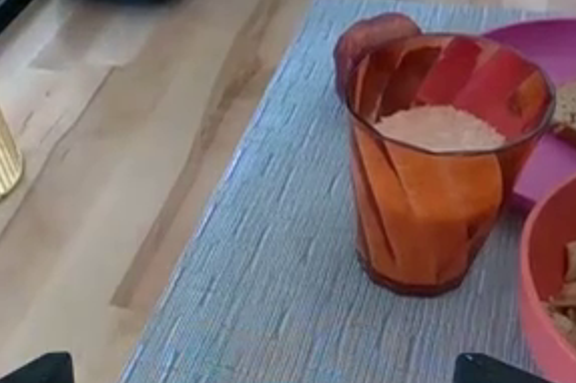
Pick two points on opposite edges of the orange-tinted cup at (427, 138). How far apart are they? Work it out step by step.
Physical span ≈ 12.2 cm
Edges: (362, 257), (483, 38)
Span in the image = √((483 − 362)² + (257 − 38)²) = 250 px
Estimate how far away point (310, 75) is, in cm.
49.0
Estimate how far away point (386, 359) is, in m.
0.329
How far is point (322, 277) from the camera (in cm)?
36.7
